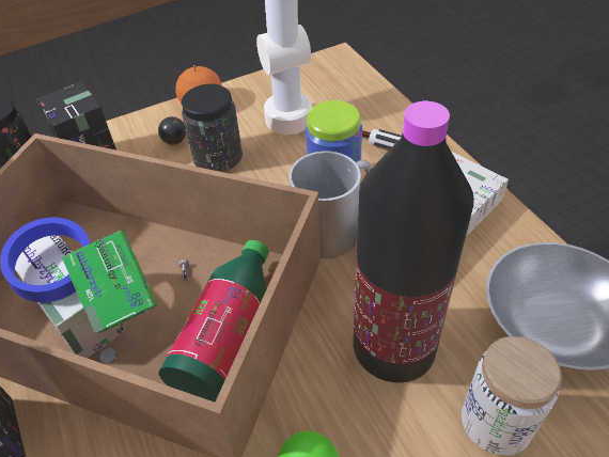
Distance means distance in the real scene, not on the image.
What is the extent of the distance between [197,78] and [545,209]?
1478 mm

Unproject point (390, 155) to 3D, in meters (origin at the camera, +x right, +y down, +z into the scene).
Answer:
(0.063, -0.054, 0.429)

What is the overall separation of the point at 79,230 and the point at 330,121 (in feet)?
1.04

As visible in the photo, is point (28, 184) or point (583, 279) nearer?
point (583, 279)

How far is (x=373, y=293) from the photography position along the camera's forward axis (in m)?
0.51

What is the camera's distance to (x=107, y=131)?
2.550 feet

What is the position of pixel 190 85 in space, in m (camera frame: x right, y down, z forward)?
(-0.175, -0.220, 0.869)

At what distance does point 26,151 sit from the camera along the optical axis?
0.69 m

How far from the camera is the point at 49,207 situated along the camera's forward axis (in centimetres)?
76.1

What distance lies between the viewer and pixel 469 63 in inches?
100.65

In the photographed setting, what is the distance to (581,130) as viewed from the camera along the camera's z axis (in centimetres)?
222.9

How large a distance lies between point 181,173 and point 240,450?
12.15 inches

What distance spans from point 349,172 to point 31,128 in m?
2.13

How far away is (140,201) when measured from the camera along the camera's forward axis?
2.407 ft

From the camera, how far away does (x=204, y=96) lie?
76.3cm
